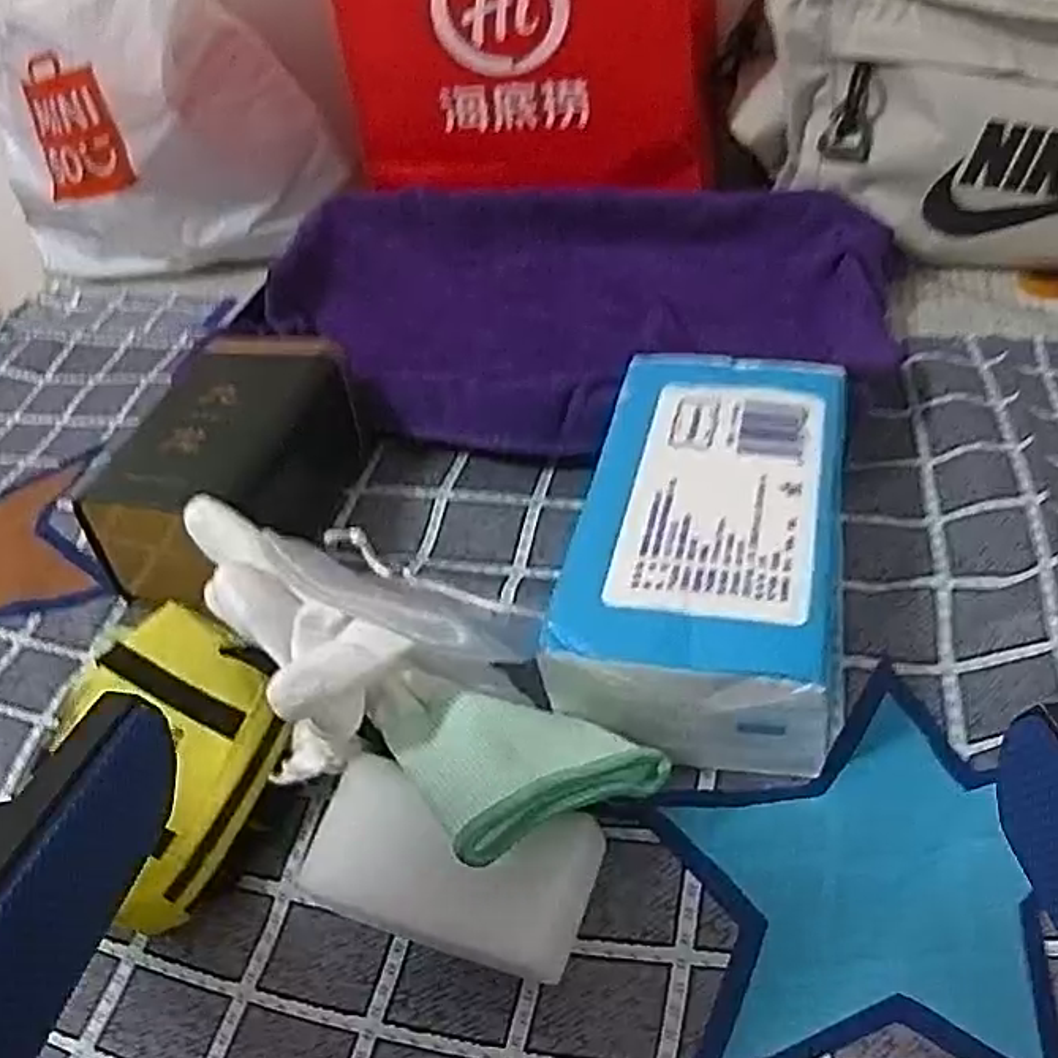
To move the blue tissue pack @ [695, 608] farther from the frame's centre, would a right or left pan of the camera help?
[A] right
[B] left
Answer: B
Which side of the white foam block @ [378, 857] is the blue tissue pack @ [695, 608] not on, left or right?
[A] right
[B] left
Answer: B
